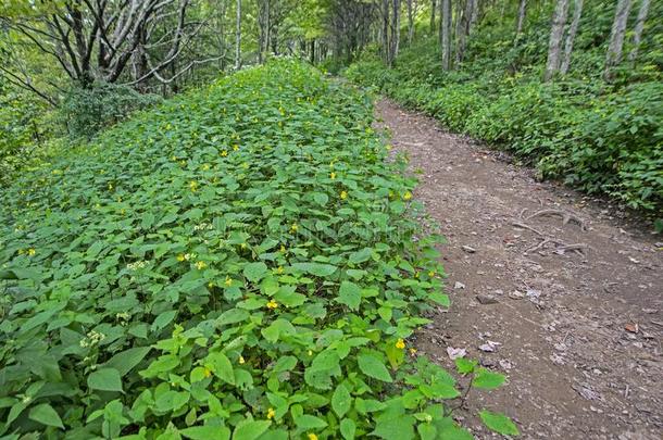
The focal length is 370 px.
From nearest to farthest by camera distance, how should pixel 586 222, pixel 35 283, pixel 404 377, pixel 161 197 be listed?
1. pixel 404 377
2. pixel 35 283
3. pixel 161 197
4. pixel 586 222

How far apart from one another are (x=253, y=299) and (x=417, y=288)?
1293 mm

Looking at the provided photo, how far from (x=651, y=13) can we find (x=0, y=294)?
14.2 meters

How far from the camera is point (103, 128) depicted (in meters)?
9.94

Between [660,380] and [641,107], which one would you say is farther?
[641,107]

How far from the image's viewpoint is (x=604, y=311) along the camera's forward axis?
3484mm

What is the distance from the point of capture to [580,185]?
5887 millimetres

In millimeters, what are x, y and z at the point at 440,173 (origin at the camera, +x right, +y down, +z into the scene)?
(2069, -885, 7074)

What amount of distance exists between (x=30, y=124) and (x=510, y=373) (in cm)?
1359

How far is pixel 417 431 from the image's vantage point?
5.84ft

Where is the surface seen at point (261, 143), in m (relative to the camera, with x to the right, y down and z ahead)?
(-0.96, -1.04, 5.10)

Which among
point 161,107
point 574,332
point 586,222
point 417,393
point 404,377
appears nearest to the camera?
point 417,393

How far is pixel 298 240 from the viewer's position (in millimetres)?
3176

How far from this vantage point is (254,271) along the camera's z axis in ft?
8.04

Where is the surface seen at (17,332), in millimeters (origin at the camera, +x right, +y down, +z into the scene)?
(-1715, 618, 2043)

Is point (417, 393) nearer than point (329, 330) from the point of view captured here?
Yes

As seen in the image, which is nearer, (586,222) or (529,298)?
(529,298)

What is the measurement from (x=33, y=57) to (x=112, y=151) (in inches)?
451

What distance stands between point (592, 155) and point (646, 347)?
3578 millimetres

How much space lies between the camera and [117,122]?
1006cm

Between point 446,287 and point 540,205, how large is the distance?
2.81 meters

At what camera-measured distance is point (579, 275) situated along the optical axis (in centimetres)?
401

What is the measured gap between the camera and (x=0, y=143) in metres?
8.90
